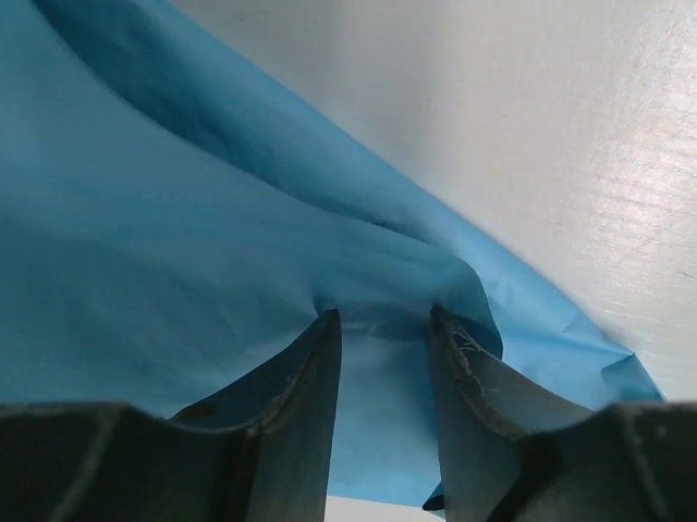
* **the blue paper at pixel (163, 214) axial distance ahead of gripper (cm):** 2.0
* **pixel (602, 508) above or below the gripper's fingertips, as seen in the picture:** below
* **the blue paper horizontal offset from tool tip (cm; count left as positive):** 6.6
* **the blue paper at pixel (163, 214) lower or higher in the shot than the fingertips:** higher
